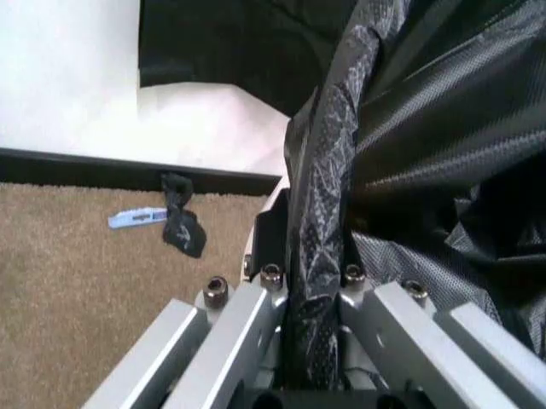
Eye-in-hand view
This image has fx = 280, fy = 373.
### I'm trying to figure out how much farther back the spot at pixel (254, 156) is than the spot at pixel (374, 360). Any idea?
About 53 cm

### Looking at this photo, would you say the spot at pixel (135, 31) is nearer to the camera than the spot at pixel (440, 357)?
Nope

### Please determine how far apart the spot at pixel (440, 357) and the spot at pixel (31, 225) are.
About 54 cm

